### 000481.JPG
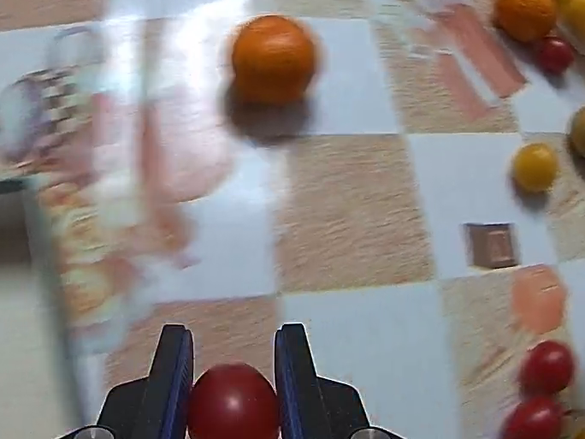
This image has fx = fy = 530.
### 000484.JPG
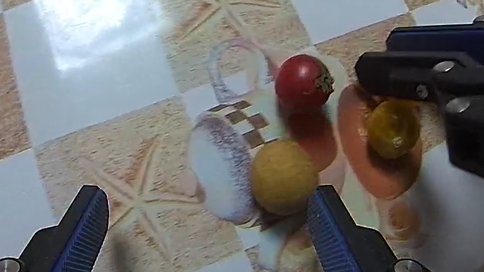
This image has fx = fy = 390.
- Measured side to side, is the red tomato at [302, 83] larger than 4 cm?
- No
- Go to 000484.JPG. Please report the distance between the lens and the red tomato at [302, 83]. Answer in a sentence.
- The depth is 14.3 cm.
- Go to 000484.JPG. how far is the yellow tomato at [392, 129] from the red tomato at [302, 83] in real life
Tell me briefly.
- Around 4.3 cm.
